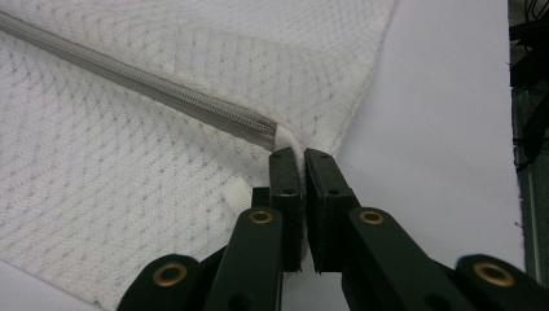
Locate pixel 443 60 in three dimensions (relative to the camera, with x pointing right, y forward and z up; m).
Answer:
(0.115, 0.190, 0.064)

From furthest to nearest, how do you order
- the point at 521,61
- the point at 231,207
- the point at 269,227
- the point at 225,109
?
the point at 521,61, the point at 225,109, the point at 231,207, the point at 269,227

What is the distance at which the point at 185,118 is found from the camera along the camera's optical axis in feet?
0.467

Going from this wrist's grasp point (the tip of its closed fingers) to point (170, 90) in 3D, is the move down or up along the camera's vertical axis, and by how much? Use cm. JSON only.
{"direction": "up", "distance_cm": 4.0}

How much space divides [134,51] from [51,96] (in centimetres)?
4.9

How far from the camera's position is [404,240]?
0.062m

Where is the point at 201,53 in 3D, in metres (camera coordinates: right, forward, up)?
(-0.042, 0.164, 0.059)

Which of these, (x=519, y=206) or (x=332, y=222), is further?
(x=519, y=206)

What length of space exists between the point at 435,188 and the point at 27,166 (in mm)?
189

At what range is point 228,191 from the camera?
0.399 ft

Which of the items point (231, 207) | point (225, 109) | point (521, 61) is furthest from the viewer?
point (521, 61)

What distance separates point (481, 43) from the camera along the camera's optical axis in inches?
8.03

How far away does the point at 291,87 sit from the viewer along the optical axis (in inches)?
6.36

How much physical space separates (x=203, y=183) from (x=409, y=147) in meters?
0.109

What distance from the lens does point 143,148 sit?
0.446 feet

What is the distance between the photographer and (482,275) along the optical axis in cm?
5.5

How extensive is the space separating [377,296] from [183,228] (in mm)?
77

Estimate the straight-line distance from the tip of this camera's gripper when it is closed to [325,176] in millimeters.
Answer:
30

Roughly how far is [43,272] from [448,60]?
0.827 ft

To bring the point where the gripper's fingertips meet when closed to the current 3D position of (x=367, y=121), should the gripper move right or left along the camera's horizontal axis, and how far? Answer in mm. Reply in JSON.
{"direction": "right", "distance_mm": 43}

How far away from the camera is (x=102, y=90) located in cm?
15.3

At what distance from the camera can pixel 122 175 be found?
0.410ft

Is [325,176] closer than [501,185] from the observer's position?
Yes

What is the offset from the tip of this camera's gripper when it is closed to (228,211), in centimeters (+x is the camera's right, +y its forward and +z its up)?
(-2.8, 0.4, -1.7)

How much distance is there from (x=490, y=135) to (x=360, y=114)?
0.258ft

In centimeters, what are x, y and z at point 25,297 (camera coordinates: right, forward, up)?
(-9.4, 10.6, -5.4)
